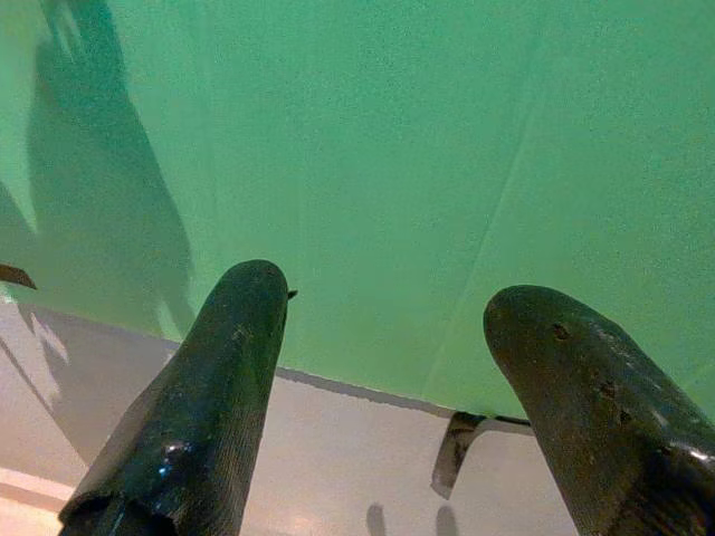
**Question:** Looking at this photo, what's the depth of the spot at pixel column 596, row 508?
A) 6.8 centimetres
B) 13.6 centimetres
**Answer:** A

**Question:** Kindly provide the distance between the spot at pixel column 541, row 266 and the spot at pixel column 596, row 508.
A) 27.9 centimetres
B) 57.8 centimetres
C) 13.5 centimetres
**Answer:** C

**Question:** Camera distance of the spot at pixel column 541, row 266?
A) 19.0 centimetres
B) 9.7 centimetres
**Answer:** A

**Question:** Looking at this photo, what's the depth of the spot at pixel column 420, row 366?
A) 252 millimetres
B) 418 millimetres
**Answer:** A

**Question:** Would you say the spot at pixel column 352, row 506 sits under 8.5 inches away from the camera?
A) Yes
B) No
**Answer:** B

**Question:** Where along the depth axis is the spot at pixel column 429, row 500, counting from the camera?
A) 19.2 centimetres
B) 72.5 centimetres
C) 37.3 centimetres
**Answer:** C

